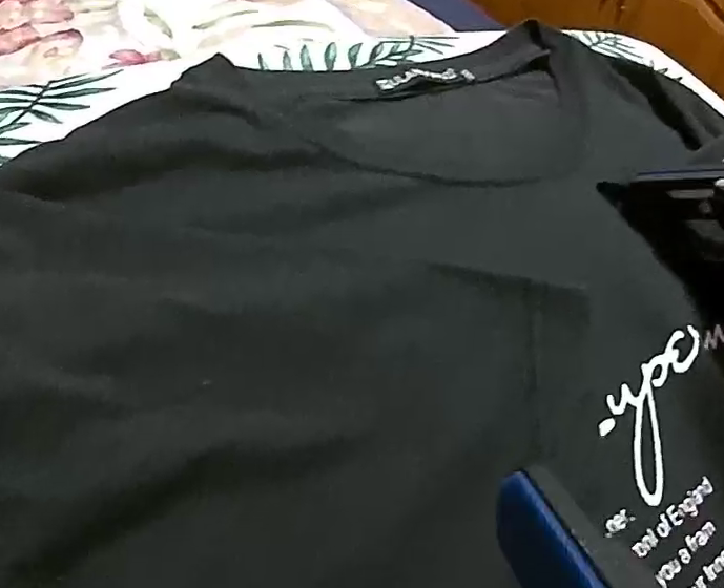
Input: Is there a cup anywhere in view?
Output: No, there isn't.
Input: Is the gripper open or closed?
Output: The gripper is open, with its jaws apart.
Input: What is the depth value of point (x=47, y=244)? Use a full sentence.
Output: The estimated depth of point (x=47, y=244) from the camera is 18.2 cm.
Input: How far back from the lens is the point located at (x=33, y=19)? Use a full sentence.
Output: Relative to the camera, the point located at (x=33, y=19) sits at a depth of 84.9 cm.
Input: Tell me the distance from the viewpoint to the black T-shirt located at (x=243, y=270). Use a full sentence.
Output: From the lens, the black T-shirt located at (x=243, y=270) is about 19.8 cm away.
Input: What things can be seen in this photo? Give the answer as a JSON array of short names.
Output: ["black t-shirt with white lettering", "white fabric with green leaf print", "fabric with pink floral print", "brown wooden surface", "gripper jaws"]
